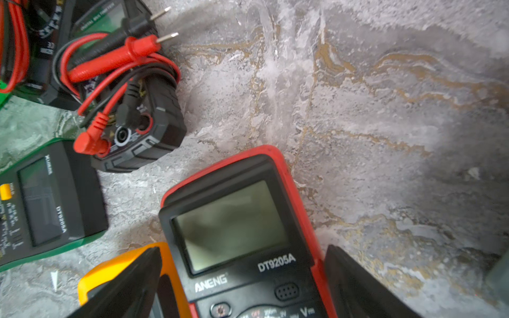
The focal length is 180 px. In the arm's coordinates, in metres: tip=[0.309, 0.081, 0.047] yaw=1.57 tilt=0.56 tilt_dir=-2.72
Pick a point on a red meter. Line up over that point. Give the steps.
Red meter: pixel (234, 234)
Going straight down, the gripper lands at: (248, 253)
Offset right in the picture ≈ -0.009 m
Offset up in the picture ≈ 0.009 m
Picture right, in the arm's axes = (cos(yaw), sin(yaw)) = (cos(1.57), sin(1.57)) = (0.001, 1.000)
Picture up, in the arm's axes = (-sin(yaw), cos(yaw)) = (-1.000, 0.001)
Move = offset right × picture right + offset up × picture up = -0.009 × (0.001, 1.000) + 0.009 × (-1.000, 0.001) = (-0.009, -0.009) m
Target = tip + move = (0.309, 0.081) + (-0.009, -0.009) = (0.300, 0.072) m
Length of the move = √((-0.009)² + (-0.009)²) = 0.013 m
Lined up before the move (within 0.02 m)? 0.013 < 0.02, so yes
